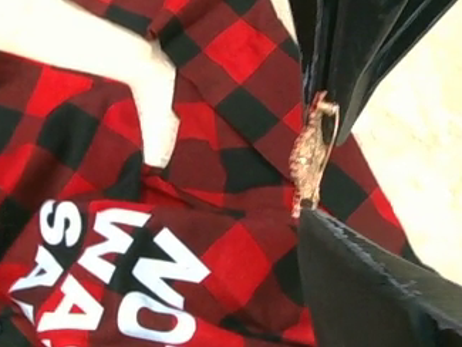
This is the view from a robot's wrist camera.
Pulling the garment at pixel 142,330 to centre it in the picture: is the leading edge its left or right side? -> Right
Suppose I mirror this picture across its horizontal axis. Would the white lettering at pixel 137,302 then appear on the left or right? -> Left
